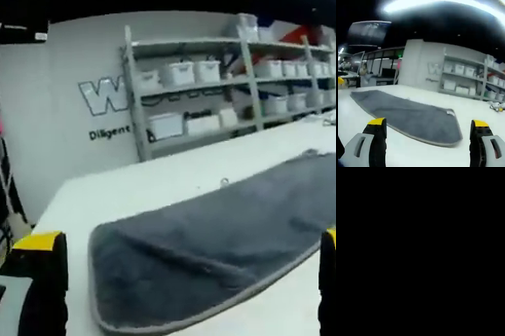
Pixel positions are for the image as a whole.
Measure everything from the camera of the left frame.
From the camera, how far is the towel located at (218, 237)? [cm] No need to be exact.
about 34 cm
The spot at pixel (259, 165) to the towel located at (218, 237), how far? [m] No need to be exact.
about 0.40 m
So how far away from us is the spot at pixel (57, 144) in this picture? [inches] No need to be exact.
about 94 in
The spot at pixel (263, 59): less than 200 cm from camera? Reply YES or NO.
NO
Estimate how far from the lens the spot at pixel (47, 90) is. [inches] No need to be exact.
about 87 in
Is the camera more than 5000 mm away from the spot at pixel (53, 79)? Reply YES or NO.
NO
